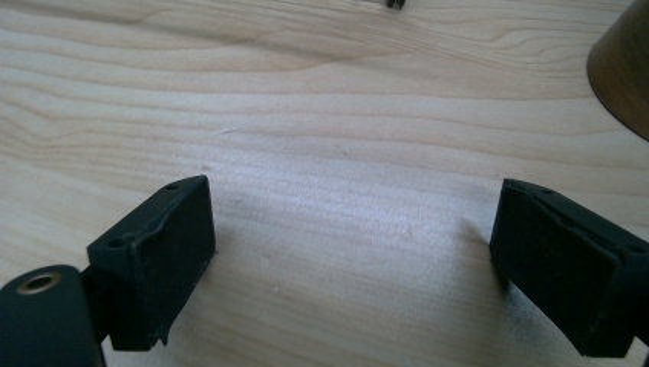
[request] Find the depth of pixel <383, 250>. No need to be exact. Reply in plain English.
[reply] Pixel <383, 250> is at a depth of 10 cm.
[request] Depth of pixel <326, 266> minus depth of pixel <588, 335>? No need to be exact. Reply in plain English.
[reply] The camera's distance to pixel <326, 266> is greater than its distance to pixel <588, 335> by 4 cm.
[request] In this picture, how far from the camera is pixel <389, 161>? No need to be exact. Reply in plain English.
[reply] Along the camera's viewing axis, pixel <389, 161> is 11 cm out.
[request] What's the depth to the brown cup at <623, 69>? No need to be exact. Reply in plain English.
[reply] The scene depth at the brown cup at <623, 69> is 12 cm.
